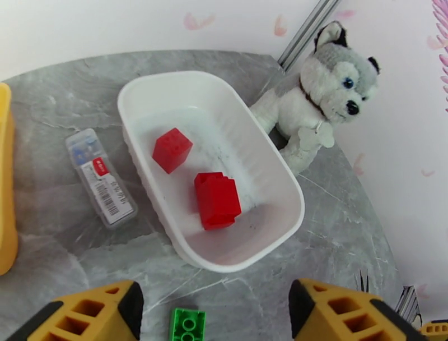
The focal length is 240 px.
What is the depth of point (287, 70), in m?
0.580
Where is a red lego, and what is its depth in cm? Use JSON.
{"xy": [173, 147], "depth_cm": 26.0}
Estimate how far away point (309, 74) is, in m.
0.261
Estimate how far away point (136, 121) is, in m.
0.300
